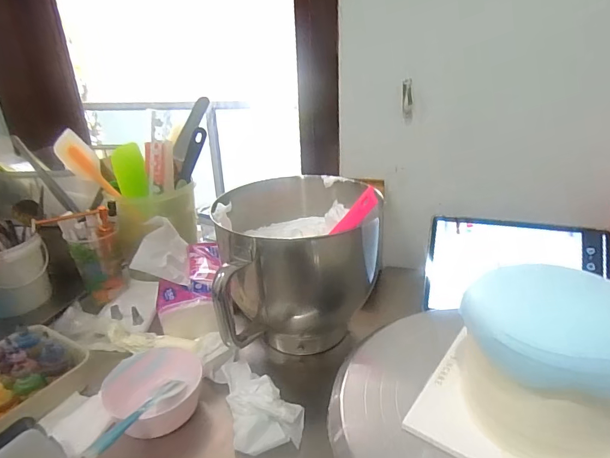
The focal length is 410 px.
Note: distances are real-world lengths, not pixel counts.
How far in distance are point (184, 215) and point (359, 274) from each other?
38.0 centimetres

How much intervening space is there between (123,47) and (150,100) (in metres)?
0.150

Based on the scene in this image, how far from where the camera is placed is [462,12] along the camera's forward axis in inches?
30.20

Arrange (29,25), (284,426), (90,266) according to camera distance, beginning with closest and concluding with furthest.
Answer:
(284,426)
(90,266)
(29,25)

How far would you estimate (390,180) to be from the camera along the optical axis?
2.564ft

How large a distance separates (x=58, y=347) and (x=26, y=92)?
725 millimetres

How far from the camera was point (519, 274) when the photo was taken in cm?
29.2

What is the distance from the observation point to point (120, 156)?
704mm

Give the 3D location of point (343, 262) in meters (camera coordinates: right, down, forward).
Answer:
(0.051, 0.044, 0.542)

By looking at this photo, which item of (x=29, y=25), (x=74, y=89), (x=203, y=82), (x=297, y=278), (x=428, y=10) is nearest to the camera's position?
(x=297, y=278)

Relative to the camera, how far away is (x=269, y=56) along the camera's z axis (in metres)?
1.310

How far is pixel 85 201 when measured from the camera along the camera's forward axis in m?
0.793

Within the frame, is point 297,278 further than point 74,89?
No

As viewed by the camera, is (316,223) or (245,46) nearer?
(316,223)

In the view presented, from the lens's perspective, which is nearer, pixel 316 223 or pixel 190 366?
pixel 190 366

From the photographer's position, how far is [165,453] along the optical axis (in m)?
0.495

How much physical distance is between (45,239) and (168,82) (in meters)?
0.624

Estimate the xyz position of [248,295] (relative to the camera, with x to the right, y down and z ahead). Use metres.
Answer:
(-0.078, 0.091, 0.560)

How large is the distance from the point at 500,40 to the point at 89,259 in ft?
2.765

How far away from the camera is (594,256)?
613 mm

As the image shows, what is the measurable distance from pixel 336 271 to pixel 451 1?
572 millimetres

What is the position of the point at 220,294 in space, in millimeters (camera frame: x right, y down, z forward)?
(-99, 77, 473)

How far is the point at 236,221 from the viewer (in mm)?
656
